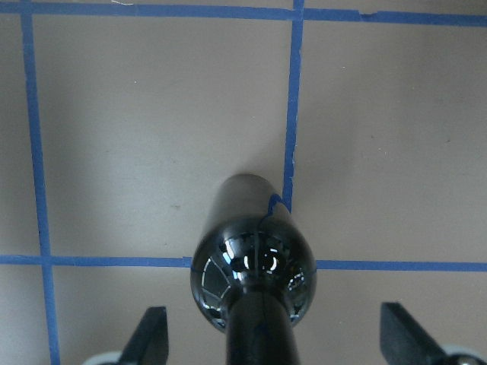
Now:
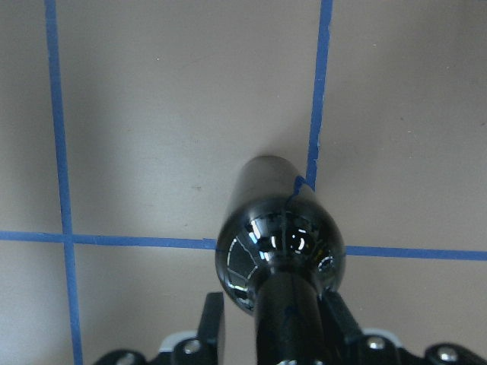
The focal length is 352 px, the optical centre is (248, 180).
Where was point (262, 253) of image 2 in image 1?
[235, 273]
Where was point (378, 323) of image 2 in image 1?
[357, 336]
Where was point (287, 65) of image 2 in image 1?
[261, 86]
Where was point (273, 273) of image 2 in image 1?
[245, 292]
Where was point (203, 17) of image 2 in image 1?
[179, 41]
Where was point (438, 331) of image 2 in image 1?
hidden
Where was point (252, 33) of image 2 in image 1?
[226, 57]
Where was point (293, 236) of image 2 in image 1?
[265, 255]
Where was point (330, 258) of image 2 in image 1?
[301, 276]
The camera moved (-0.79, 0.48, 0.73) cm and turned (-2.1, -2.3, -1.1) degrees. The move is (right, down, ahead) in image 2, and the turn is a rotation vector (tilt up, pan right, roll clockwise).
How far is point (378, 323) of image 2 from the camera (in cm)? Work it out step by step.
Match in image 1: (357, 336)
Lens distortion: small
Corrected for the turn = (357, 336) rotated by (2.1, 2.3, 1.1) degrees = (368, 325)
Parallax in x = 368 − 378 = -10 px
Pixels from centre = 368 − 248 = 120 px
Depth = (focal length × move right − pixels from centre × move ahead) / parallax = (352 × (-0.79) − 120 × 0.73) / (-10) = (-278.08 − 87.6) / (-10) = -365.68 / (-10) = 36.6 cm
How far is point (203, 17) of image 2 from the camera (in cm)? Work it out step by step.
Match in image 1: (179, 41)
Lens distortion: small
Corrected for the turn = (179, 41) rotated by (2.1, 2.3, 1.1) degrees = (195, 26)
Parallax in y = 26 − 17 = 9 px, too small to triangulate
Depth by eye ≈ 30.5 cm
